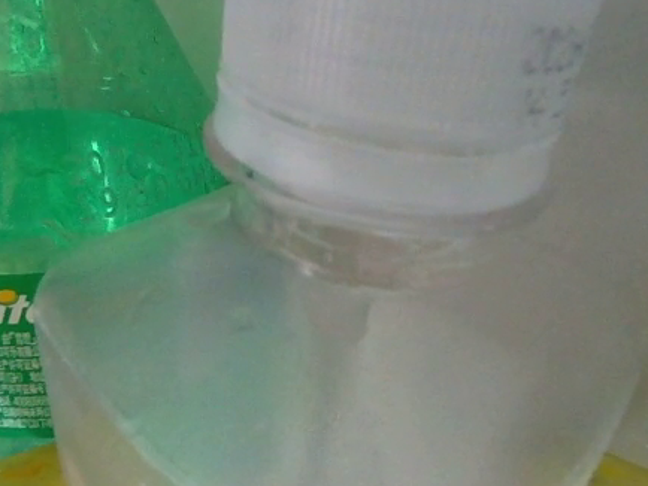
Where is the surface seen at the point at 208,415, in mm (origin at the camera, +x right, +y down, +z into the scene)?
(-12, 18, 61)

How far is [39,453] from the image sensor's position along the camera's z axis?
82mm

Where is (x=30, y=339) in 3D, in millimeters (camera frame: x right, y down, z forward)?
(-39, 13, 76)

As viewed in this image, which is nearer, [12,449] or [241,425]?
[241,425]

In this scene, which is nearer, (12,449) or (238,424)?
(238,424)

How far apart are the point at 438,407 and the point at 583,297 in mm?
27

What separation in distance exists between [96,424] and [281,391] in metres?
0.020

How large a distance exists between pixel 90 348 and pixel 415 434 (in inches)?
1.49

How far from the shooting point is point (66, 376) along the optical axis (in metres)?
0.064

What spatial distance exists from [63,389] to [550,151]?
0.218 ft

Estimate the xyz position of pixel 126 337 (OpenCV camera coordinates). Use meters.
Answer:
(-0.023, 0.011, 0.067)

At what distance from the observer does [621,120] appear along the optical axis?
71 millimetres

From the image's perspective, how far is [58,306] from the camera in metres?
0.069

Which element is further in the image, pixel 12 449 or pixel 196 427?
pixel 12 449

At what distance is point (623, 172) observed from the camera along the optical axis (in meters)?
0.072

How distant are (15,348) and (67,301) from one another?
0.048 ft

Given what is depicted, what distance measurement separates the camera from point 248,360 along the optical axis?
0.068 metres

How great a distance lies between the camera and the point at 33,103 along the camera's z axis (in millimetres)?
71

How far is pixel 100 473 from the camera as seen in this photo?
2.41 inches

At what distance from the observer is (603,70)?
2.76 inches

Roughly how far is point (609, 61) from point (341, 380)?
0.159 ft
